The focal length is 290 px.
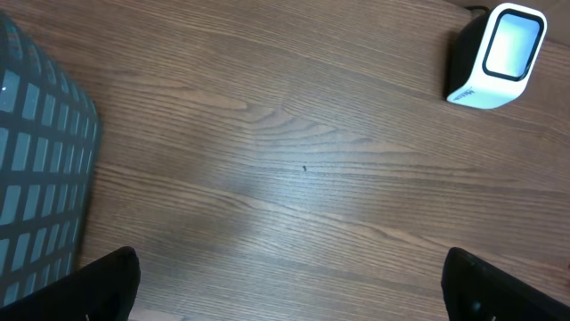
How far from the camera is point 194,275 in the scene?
0.36 m

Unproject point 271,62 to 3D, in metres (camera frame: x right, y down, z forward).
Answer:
(-0.022, -0.137, 0.403)

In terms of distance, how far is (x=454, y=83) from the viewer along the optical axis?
42.6 centimetres

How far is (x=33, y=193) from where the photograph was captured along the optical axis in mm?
216

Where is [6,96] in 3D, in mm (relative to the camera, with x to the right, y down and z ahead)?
(-170, -39, 174)

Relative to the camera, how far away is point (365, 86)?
42.6cm

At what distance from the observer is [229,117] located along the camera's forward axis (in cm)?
38.6

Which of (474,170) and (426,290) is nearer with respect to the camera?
(426,290)

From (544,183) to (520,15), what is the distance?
0.27 m

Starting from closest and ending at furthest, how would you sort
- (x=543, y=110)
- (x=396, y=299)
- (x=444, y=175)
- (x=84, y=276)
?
(x=84, y=276), (x=396, y=299), (x=444, y=175), (x=543, y=110)

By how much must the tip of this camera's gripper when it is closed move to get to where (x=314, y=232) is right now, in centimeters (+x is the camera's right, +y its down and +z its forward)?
(3.9, 6.2, 29.8)

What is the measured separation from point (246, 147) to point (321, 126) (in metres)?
0.11

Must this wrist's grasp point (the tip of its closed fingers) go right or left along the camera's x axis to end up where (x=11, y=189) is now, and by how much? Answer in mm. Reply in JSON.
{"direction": "left", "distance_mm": 182}

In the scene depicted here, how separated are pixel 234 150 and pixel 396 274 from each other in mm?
287

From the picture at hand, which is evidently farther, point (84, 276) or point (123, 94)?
point (123, 94)

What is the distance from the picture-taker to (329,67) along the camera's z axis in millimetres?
418

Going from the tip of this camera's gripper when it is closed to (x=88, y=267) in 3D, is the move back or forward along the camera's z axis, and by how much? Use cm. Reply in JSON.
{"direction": "back", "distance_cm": 2.1}

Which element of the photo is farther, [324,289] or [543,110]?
[543,110]

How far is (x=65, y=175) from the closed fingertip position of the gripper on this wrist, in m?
0.26

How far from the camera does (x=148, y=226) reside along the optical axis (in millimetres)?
356

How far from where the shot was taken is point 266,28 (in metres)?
0.41

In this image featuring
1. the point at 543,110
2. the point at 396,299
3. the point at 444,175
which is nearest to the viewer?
the point at 396,299

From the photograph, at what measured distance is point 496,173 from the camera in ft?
1.49

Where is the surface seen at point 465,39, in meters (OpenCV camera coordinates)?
(0.261, -0.178, 0.419)

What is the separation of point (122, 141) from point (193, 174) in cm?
9.6

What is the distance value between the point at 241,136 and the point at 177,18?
0.18 metres

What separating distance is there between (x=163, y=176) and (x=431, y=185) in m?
0.38
